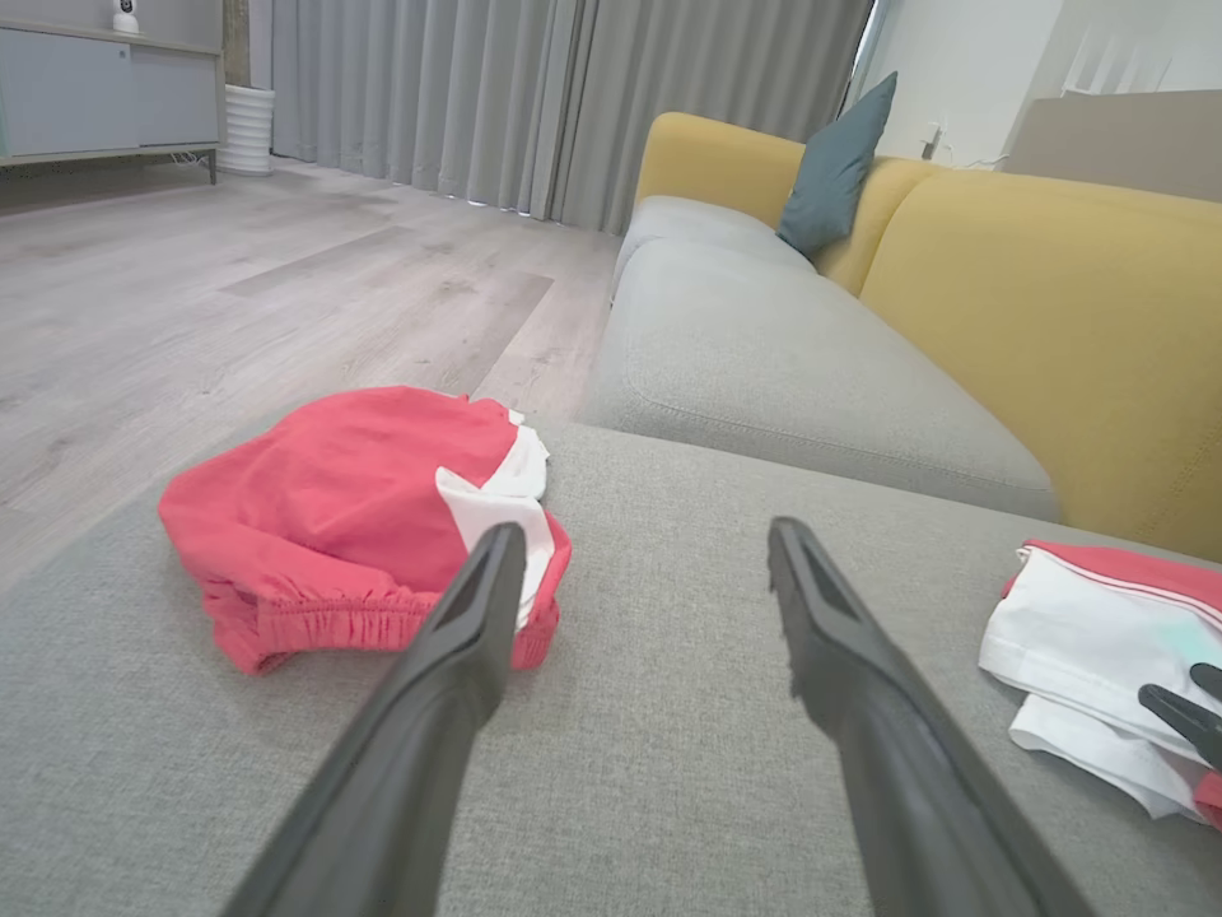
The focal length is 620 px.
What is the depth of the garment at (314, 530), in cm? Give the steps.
True size ~ 15.7 cm
Edge pixels: (169, 534), (557, 524)
Size in pixels = sqrt((557 - 169)**2 + (534 - 524)**2) = 388 px
Depth = focal length * true size / size in pixels = 620 * 15.7 / 388 = 25.1 cm
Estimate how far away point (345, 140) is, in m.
3.40
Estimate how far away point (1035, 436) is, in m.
0.84
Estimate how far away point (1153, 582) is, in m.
0.32
